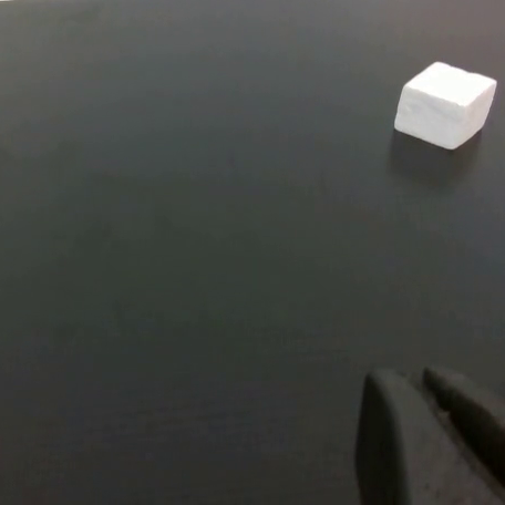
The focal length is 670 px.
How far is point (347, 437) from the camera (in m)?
0.22
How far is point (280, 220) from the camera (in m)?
0.32
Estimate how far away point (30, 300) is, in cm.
28.4
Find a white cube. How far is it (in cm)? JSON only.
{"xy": [446, 101], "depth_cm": 34.6}
